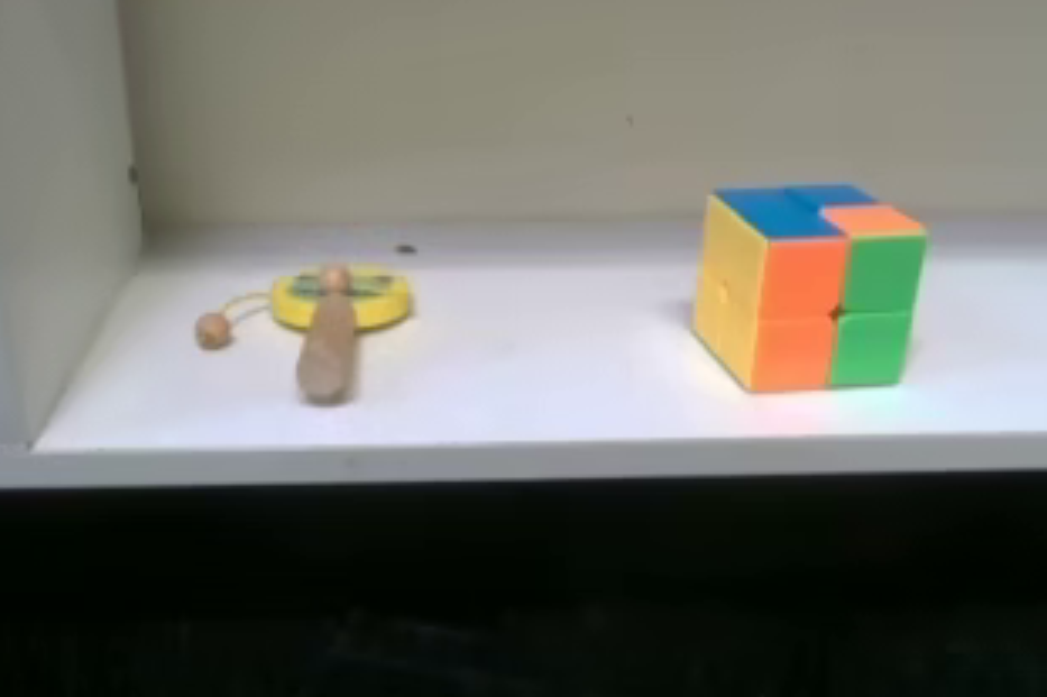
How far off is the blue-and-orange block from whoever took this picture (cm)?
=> Estimated at 31.6 centimeters.
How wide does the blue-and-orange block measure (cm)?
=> 6.6 centimeters
